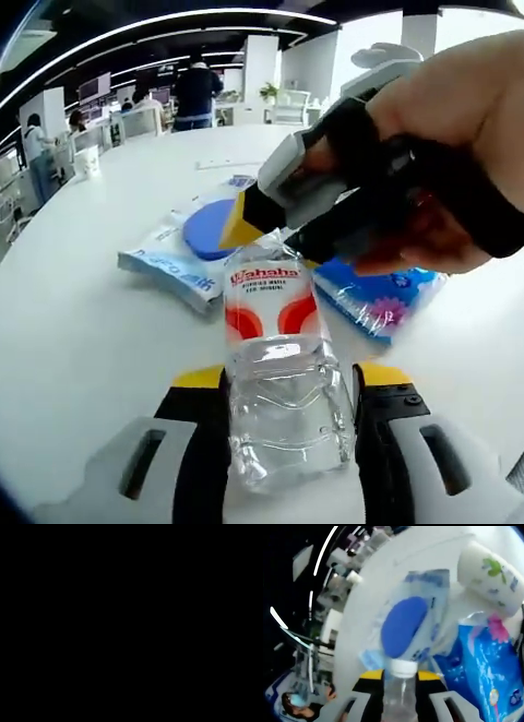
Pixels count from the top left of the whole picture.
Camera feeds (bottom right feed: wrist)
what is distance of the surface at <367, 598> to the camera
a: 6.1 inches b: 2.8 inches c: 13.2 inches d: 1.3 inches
c: 13.2 inches
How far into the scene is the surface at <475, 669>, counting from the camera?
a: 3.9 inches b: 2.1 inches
b: 2.1 inches
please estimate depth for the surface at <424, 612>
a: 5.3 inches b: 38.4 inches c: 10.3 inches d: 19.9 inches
a: 5.3 inches
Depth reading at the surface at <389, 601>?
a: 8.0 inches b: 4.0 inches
a: 8.0 inches
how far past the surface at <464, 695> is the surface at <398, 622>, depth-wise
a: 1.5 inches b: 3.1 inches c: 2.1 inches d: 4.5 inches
d: 4.5 inches
